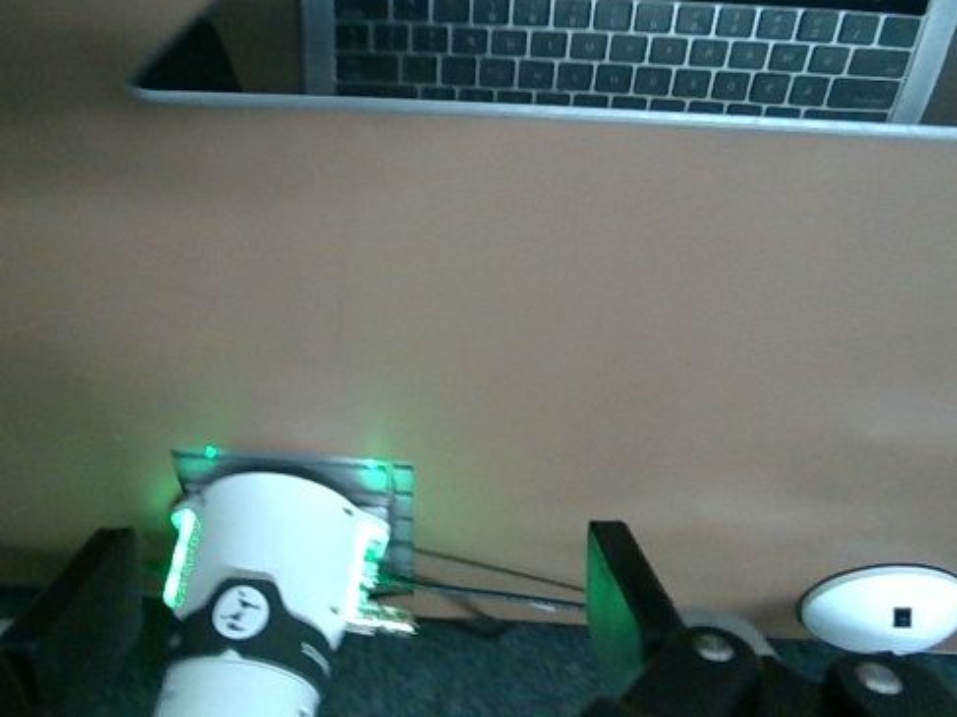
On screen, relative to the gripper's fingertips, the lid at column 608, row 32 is higher.
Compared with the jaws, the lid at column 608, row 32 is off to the right.
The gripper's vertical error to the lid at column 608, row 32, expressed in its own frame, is 14 cm up.
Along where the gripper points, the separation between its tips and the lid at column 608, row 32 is 15 cm.
